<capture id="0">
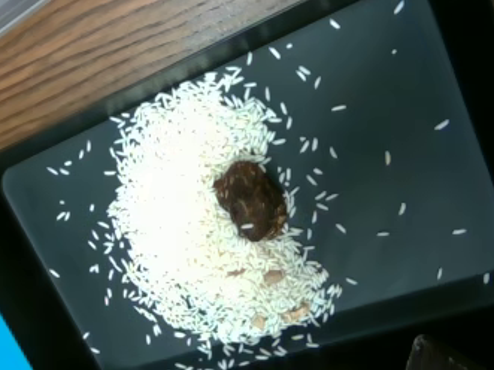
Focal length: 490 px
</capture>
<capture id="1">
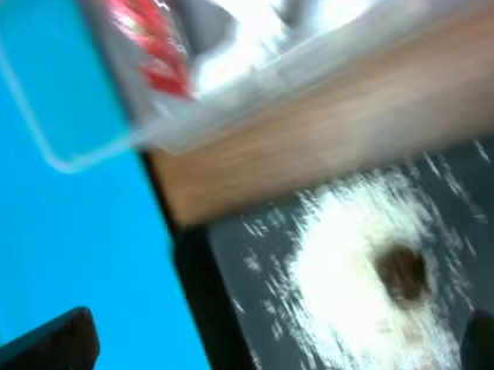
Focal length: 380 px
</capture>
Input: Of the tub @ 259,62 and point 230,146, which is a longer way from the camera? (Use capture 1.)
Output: point 230,146
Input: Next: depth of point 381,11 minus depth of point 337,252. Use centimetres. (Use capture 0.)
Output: -3.7 cm
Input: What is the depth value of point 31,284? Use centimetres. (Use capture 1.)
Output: 41.7 cm
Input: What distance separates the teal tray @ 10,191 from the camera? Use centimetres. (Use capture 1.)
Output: 40.9 cm
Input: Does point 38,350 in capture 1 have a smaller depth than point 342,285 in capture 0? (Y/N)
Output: Y
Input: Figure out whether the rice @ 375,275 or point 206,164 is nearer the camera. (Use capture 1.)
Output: the rice @ 375,275
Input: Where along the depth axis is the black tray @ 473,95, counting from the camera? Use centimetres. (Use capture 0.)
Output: 23.3 cm
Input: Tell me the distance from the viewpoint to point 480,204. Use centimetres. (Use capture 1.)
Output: 22.5 cm
